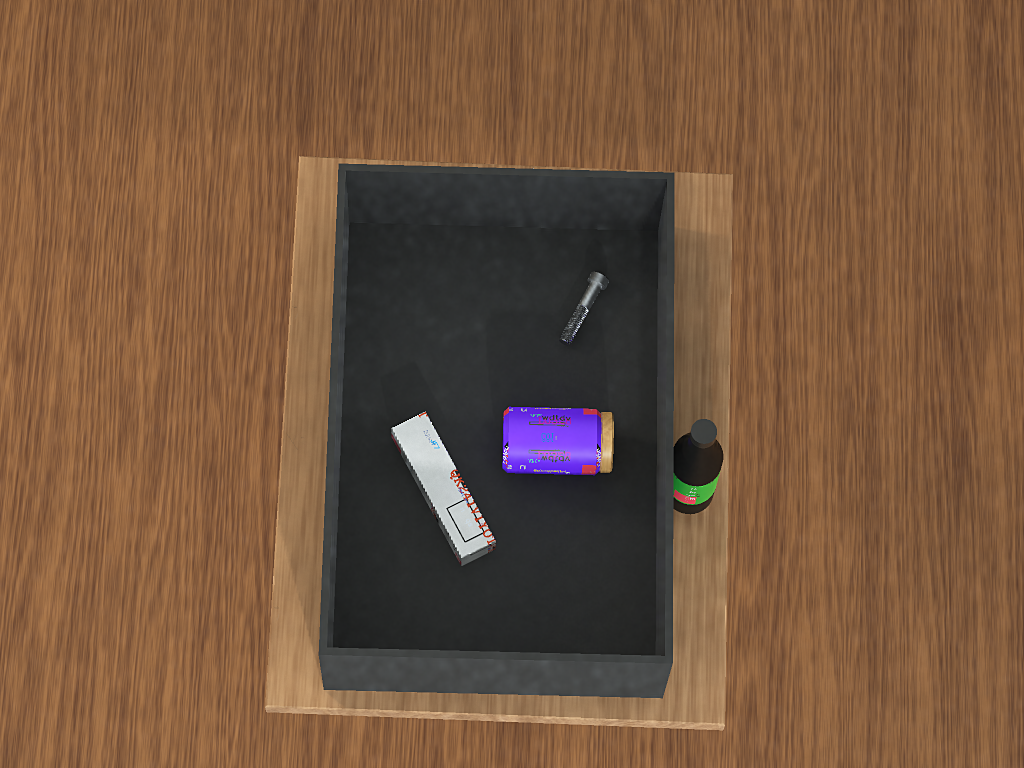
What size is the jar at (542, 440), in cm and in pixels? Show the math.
Physical size ~ 13.1 cm
Endpoints: (503, 439), (613, 442)
Size in pixels = sqrt((613 - 503)**2 + (442 - 439)**2) = 110 px
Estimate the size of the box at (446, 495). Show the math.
Physical size ~ 19.0 cm
Endpoints: (406, 420), (480, 556)
Size in pixels = sqrt((480 - 406)**2 + (556 - 420)**2) = 155 px
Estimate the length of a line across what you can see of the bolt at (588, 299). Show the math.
Physical size ~ 10.0 cm
Endpoints: (566, 345), (601, 273)
Size in pixels = sqrt((601 - 566)**2 + (345 - 273)**2) = 80 px
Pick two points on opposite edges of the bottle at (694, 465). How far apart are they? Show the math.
Physical size ~ 5.3 cm
Endpoints: (674, 465), (720, 467)
Size in pixels = sqrt((720 - 674)**2 + (467 - 465)**2) = 46 px
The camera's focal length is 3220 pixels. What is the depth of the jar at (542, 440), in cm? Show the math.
Depth = focal length * physical size / size in pixels = 3220 * 13.1 / 110 = 383.5 cm
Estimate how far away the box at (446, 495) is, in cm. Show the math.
Depth = focal length * physical size / size in pixels = 3220 * 19.0 / 155 = 394.7 cm
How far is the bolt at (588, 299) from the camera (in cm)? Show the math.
Depth = focal length * physical size / size in pixels = 3220 * 10.0 / 80 = 402.5 cm
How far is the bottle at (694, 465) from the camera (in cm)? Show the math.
Depth = focal length * physical size / size in pixels = 3220 * 5.3 / 46 = 371.0 cm
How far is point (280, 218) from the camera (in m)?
4.71
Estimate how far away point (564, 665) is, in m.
3.65
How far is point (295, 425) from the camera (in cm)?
389.4
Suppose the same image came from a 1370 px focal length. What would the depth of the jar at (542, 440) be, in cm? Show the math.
Depth = focal length * physical size / size in pixels = 1370 * 13.1 / 110 = 163.2 cm
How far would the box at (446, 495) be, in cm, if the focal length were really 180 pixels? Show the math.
Depth = focal length * physical size / size in pixels = 180 * 19.0 / 155 = 22.1 cm
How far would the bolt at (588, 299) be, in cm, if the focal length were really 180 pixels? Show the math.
Depth = focal length * physical size / size in pixels = 180 * 10.0 / 80 = 22.5 cm
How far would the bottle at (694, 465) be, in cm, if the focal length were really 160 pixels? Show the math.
Depth = focal length * physical size / size in pixels = 160 * 5.3 / 46 = 18.4 cm
